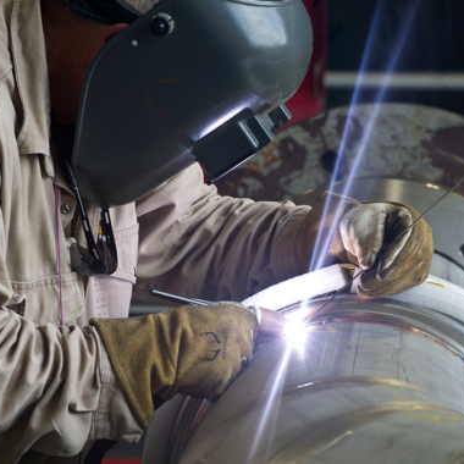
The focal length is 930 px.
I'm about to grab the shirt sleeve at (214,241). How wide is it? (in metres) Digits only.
0.20

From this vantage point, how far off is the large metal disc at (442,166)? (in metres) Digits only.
1.54

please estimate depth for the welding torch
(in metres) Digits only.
1.12

